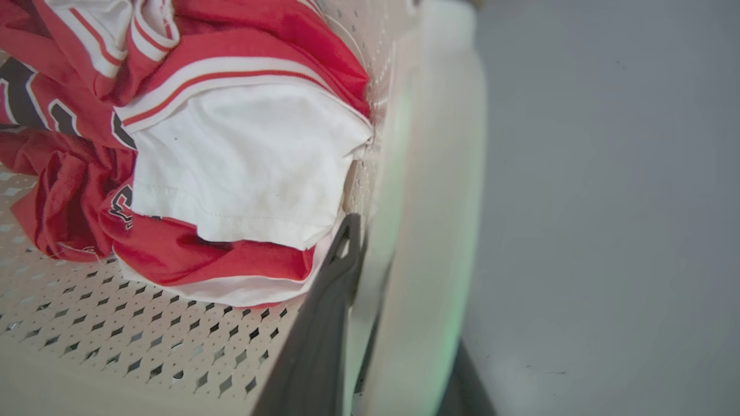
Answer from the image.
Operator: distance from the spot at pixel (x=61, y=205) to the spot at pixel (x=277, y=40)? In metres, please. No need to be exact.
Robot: approx. 0.19 metres
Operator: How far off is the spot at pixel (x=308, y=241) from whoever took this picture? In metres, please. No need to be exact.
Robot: approx. 0.18 metres
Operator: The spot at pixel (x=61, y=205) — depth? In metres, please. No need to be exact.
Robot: approx. 0.19 metres
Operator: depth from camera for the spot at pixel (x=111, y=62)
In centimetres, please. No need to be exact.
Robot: approx. 16 centimetres
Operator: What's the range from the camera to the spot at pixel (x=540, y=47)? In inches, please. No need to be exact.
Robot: approx. 10 inches
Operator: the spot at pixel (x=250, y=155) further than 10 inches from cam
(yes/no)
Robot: no
